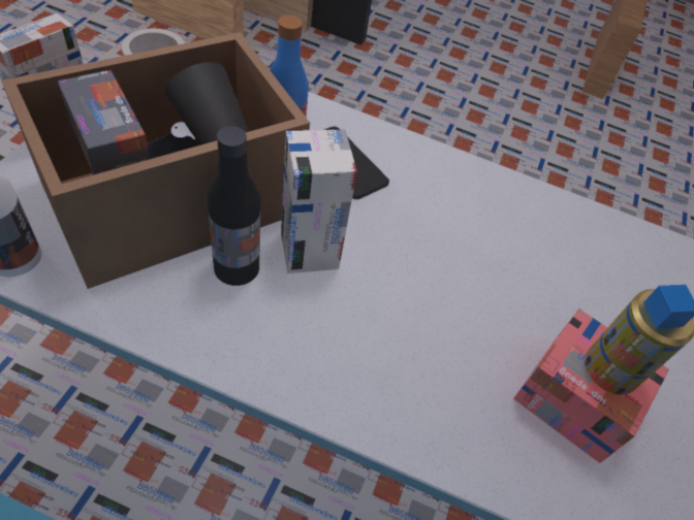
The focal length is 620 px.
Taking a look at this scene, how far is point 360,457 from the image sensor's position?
69.9 cm

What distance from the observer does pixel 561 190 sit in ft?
3.266

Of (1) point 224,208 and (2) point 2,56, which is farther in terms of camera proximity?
(2) point 2,56

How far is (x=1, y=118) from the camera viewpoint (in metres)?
1.877

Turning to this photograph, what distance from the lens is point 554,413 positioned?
0.719 meters

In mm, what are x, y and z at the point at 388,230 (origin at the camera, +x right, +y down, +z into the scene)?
(61, -43, 898)

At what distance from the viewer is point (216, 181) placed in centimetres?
68.8

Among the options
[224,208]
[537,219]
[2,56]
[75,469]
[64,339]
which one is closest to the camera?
[224,208]

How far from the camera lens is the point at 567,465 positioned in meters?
0.712

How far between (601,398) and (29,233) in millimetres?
695

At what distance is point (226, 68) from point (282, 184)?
0.637ft

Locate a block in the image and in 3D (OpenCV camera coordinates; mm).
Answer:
(671, 305), at (307, 43, 567)

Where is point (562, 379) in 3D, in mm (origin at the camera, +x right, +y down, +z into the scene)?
(242, 134, 681)

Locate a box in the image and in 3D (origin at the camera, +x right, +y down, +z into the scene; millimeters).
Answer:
(580, 398), at (260, 154, 671)

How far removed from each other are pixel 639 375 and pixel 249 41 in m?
1.978

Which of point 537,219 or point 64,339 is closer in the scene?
point 537,219

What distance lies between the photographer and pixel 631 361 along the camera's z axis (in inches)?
24.47

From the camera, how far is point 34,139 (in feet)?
2.266

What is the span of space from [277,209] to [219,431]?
2.337ft
